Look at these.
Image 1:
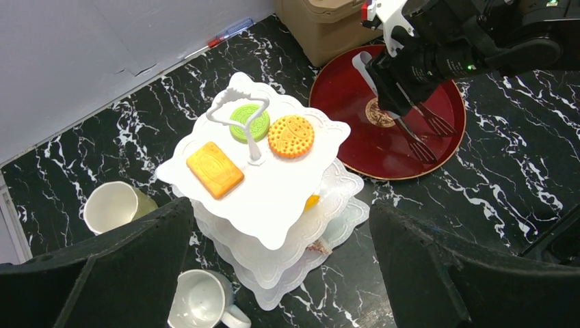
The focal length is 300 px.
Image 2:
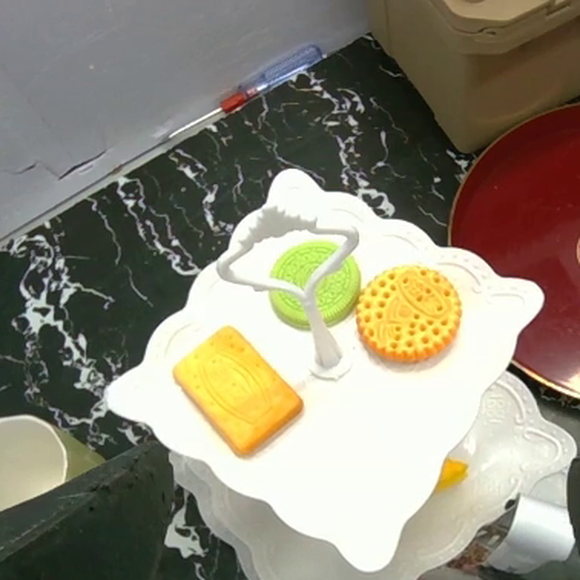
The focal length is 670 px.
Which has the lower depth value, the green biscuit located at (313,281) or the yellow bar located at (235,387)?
the green biscuit
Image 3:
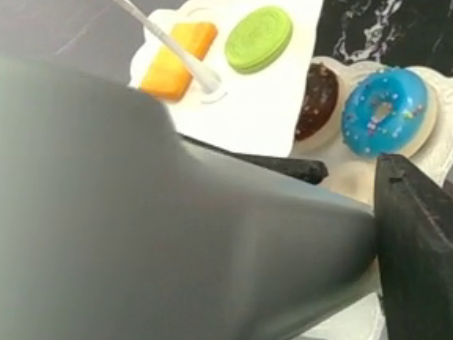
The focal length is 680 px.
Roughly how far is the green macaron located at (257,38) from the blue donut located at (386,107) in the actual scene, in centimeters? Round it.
about 11 centimetres
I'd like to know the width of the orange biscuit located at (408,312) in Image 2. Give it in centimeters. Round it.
about 5 centimetres
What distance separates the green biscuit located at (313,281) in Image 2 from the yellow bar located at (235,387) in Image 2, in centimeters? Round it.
about 7 centimetres
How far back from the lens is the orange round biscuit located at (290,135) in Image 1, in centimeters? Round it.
about 30 centimetres
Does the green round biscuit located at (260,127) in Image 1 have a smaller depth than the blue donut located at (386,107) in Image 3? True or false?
true
